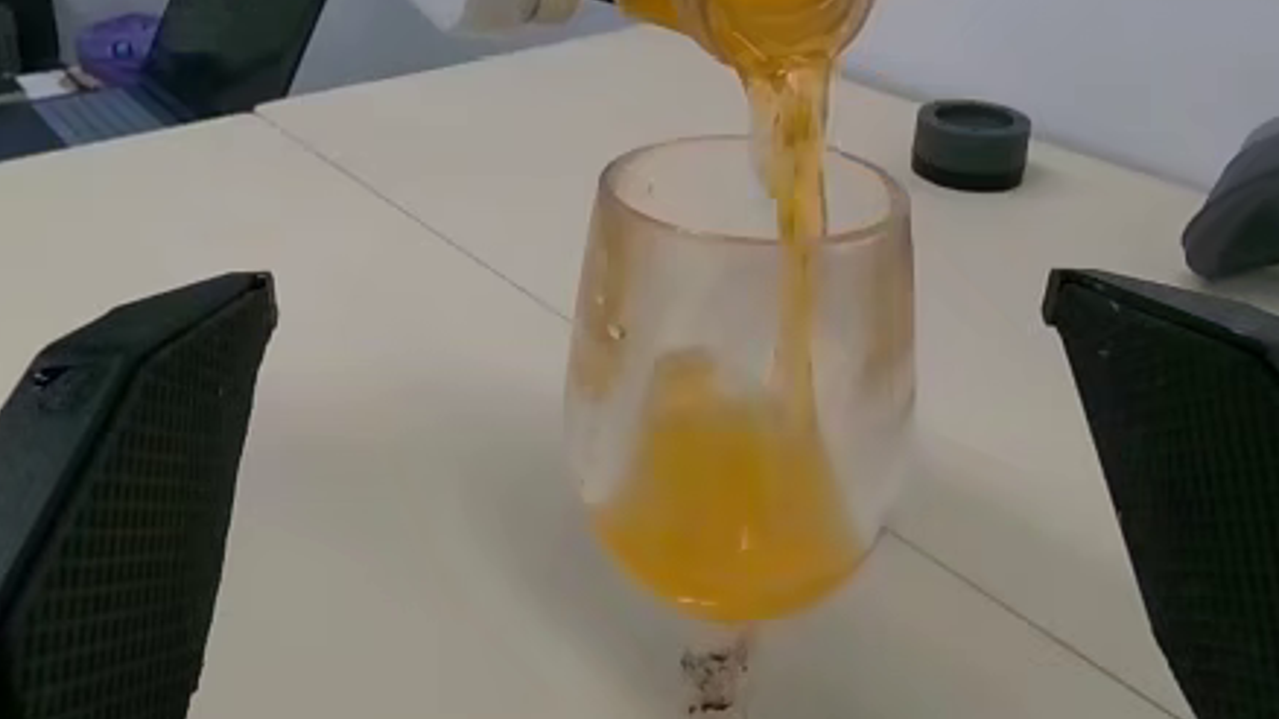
<question>Teleop here, how wide is the small dark disc so I can set the jaws? (in mm) Leave out the unit.</question>
<answer>61</answer>
<question>Distance of the small dark disc from the lens? (in mm) Leave out the unit.</question>
<answer>648</answer>
<question>Looking at this photo, what's the depth of the bowl? (in mm) Leave out the unit.</question>
<answer>223</answer>
